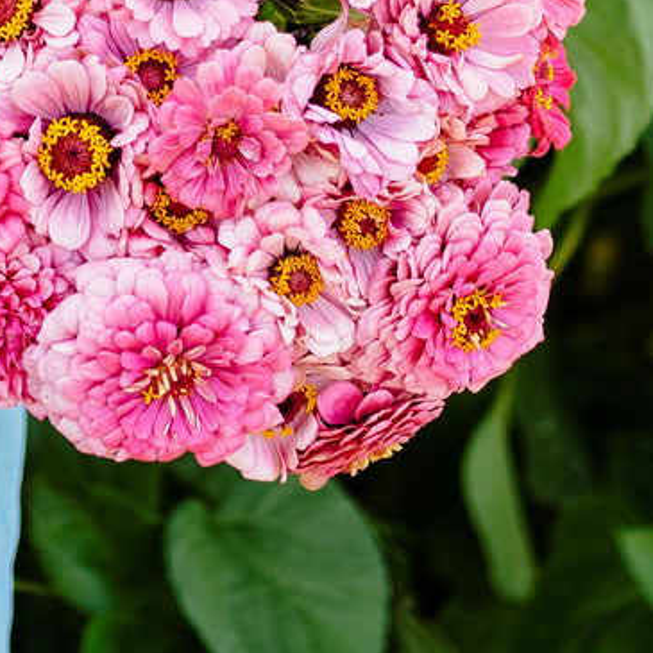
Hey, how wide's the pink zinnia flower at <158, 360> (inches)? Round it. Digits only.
4
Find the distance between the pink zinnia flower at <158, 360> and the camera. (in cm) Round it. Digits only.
74
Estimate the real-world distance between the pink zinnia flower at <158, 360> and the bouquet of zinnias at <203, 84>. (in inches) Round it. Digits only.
4
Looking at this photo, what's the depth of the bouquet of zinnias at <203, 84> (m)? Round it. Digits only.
0.74
